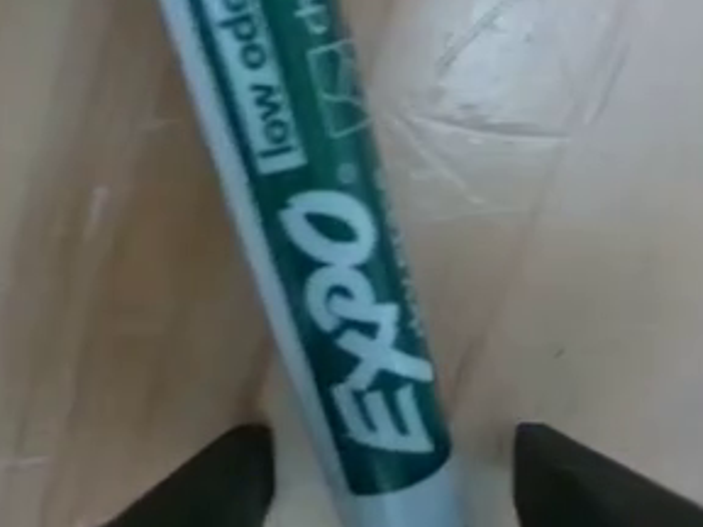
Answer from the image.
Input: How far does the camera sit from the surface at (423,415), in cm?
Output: 7.5 cm.
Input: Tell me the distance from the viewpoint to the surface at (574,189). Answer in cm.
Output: 8.8 cm.
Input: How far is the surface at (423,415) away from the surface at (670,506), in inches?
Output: 1.0 in.
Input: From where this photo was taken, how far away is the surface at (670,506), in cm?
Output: 7.8 cm.
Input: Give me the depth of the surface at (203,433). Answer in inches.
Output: 3.6 in.
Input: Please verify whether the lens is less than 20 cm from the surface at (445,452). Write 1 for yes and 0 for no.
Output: 1
